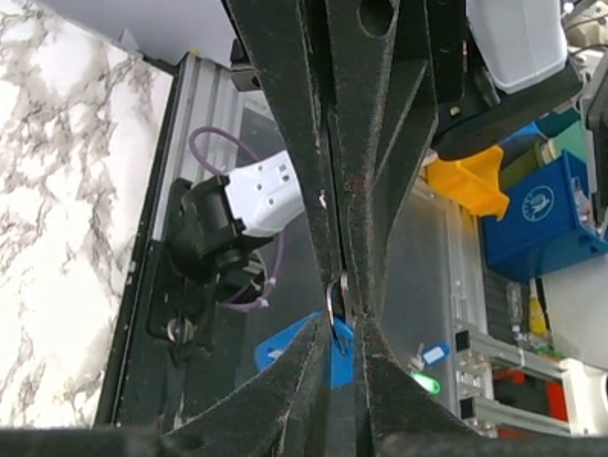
Query: Where along the depth axis is the point at (98, 268), counting from the camera? I need it in mm.
Result: about 649 mm
Query: What's the 3D distance the point at (446, 60) to the point at (98, 268)? I need it in mm.
Result: about 538 mm
Query: how far away is the point at (576, 320) from the camera in this shot
I need it in mm.
Result: about 2430 mm
Query: How far is the point at (122, 191) to the point at (540, 385)? I need it in mm.
Result: about 789 mm
Query: Please report the distance between the lens and the point at (446, 60). I need it in mm.
Result: about 187 mm
Query: How far do you reckon the point at (576, 320) is from the point at (509, 2)? I need it in mm.
Result: about 2404 mm
Query: Is the point at (540, 385) nearer to the point the photo was taken from than the point at (122, 191)?
Result: no
Query: Where along the depth axis is the point at (509, 2), counting from the camera? I need it in mm.
Result: about 330 mm
